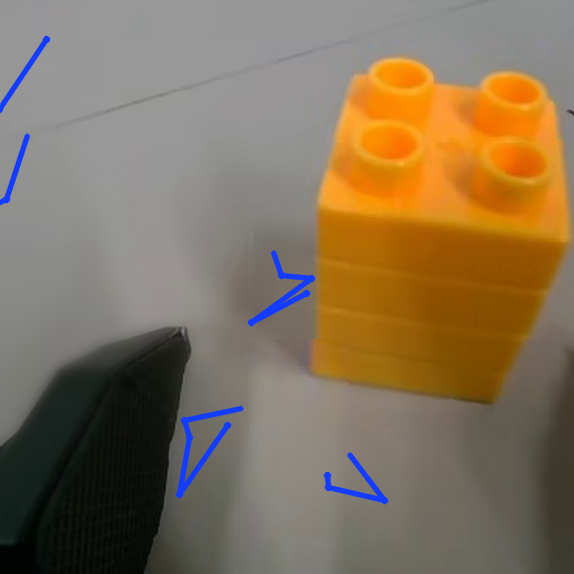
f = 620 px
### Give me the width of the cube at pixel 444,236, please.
3.1 centimetres

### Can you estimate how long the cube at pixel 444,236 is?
4.8 centimetres

